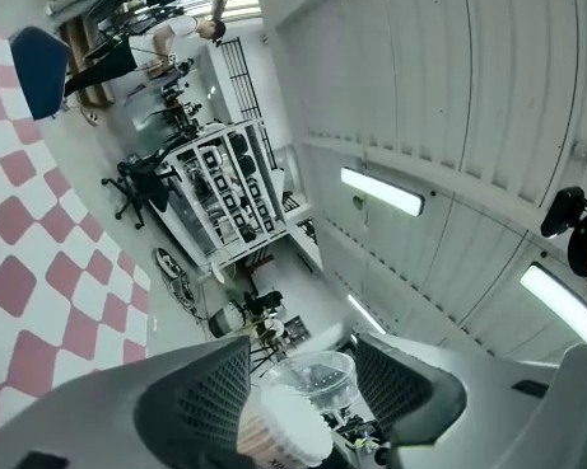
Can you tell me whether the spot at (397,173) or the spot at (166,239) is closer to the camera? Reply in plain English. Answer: That's the spot at (397,173).
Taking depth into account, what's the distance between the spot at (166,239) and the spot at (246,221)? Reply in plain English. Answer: About 1.30 meters, straight-line.
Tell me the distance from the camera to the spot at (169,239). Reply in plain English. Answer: Roughly 2.77 meters from the viewpoint.
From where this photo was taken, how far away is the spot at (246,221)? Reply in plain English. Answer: Somewhere near 3.26 meters.
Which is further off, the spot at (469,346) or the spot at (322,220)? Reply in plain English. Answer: The farther one is the spot at (322,220).
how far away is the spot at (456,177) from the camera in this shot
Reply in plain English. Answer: Somewhere near 1.32 meters.
